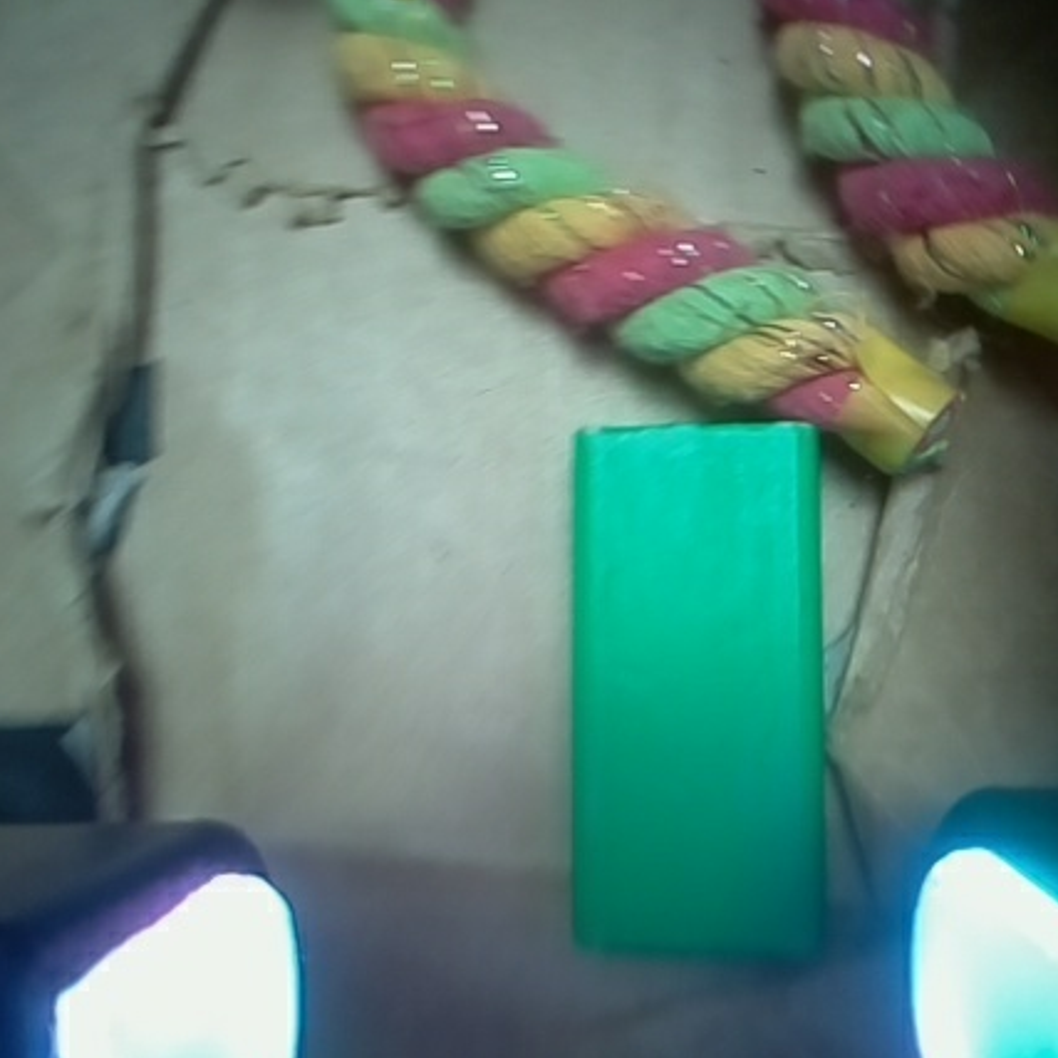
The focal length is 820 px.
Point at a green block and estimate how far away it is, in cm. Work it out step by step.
Location: (695, 642)
Edges: (698, 427), (698, 955)
Apparent size = 955 - 427 = 528 px
Physical size: about 6.1 cm
Depth = focal length * physical size / apparent size = 820 * 6.1 / 528 = 9.5 cm
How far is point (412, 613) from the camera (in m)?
0.110
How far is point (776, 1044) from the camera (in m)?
0.103
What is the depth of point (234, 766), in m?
0.109
